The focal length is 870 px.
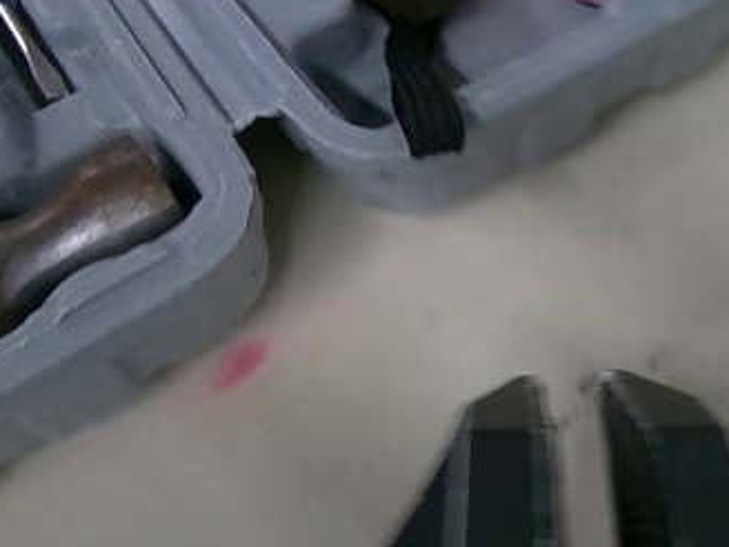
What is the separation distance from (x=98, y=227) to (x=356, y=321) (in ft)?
0.120

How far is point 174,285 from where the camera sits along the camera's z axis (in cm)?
11.7

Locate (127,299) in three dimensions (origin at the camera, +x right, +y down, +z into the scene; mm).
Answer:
(-30, 4, 116)

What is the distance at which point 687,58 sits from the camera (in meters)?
0.139

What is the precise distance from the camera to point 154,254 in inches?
4.66

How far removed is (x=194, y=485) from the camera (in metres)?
0.119

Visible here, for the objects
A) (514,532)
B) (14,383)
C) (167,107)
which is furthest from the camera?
(167,107)

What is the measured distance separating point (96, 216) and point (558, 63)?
2.69 inches

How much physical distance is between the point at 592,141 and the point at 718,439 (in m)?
0.071

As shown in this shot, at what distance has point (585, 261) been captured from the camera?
126 millimetres

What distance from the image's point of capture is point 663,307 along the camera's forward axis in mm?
120

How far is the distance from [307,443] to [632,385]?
0.046 m

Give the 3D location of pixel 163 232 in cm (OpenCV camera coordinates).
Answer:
(-2.7, -0.5, 12.4)

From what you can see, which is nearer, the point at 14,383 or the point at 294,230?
the point at 14,383

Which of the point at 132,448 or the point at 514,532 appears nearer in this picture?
the point at 514,532

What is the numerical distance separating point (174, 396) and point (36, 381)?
2.0 cm

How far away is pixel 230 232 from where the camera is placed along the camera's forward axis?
0.121 metres

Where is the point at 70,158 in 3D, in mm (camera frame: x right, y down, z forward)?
(-44, -17, 140)

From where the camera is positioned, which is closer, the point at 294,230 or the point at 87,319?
the point at 87,319

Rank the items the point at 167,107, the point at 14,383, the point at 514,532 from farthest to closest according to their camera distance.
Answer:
the point at 167,107 > the point at 14,383 > the point at 514,532

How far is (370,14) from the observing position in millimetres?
148

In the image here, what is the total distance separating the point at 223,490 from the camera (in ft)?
0.388

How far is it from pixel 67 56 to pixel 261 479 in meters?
0.077
